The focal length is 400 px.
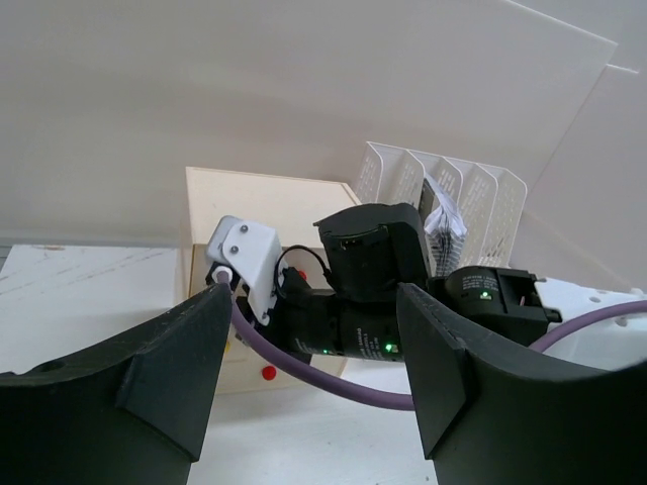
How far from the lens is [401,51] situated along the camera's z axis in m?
0.687

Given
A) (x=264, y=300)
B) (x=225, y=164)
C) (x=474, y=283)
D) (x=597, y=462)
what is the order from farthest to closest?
1. (x=225, y=164)
2. (x=264, y=300)
3. (x=474, y=283)
4. (x=597, y=462)

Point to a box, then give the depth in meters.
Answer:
(263,212), 0.452 meters

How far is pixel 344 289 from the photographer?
0.283 meters

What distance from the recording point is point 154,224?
0.733 meters

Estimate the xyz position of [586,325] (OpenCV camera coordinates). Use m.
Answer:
(0.169, 0.050, 0.254)

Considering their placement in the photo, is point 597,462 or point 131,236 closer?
point 597,462

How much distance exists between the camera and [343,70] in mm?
676

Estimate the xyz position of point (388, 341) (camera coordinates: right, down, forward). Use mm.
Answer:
(45, 67, 286)

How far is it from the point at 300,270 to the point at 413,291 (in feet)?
0.979

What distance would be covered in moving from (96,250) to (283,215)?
414mm

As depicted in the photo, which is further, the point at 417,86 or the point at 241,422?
the point at 417,86

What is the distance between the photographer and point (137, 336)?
93 mm

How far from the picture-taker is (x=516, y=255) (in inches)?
41.32

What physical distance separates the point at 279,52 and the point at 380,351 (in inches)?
20.67

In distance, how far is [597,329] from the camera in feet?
0.838

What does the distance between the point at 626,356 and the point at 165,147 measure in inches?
25.94

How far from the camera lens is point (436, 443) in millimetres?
97

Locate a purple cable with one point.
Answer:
(303,369)
